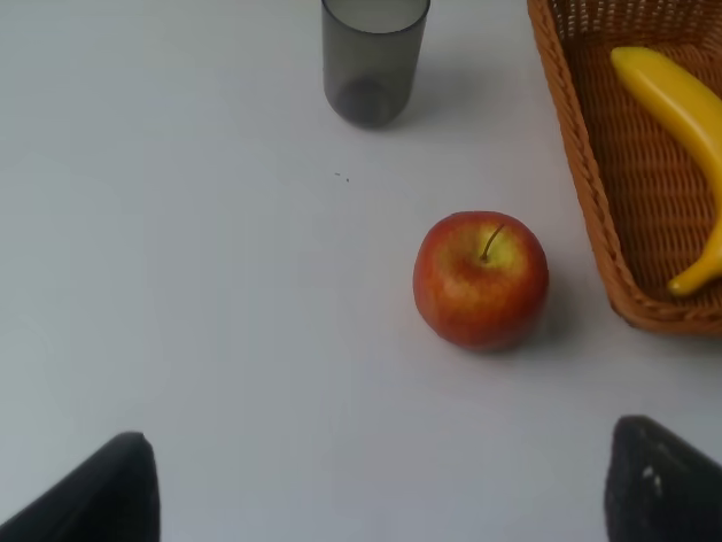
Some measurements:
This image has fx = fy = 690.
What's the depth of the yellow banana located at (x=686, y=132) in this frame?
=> The camera's distance to the yellow banana located at (x=686, y=132) comes out to 47 cm.
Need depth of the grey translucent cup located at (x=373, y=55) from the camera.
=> The camera sees the grey translucent cup located at (x=373, y=55) at a depth of 43 cm.
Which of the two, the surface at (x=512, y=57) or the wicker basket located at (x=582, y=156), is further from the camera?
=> Out of the surface at (x=512, y=57) and the wicker basket located at (x=582, y=156), the one further from the camera is the surface at (x=512, y=57).
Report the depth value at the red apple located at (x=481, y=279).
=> Looking through the camera, the red apple located at (x=481, y=279) is about 38 cm away.
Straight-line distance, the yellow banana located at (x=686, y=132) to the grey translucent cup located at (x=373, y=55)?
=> distance from the yellow banana located at (x=686, y=132) to the grey translucent cup located at (x=373, y=55) is roughly 22 cm
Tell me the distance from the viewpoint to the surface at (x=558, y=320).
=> The scene depth at the surface at (x=558, y=320) is 45 cm.
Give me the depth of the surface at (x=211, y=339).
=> The photo places the surface at (x=211, y=339) at a depth of 42 cm.
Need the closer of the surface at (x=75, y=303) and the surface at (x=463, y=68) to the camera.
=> The surface at (x=75, y=303) and the surface at (x=463, y=68) differ in depth, and the closer of them is the surface at (x=75, y=303).
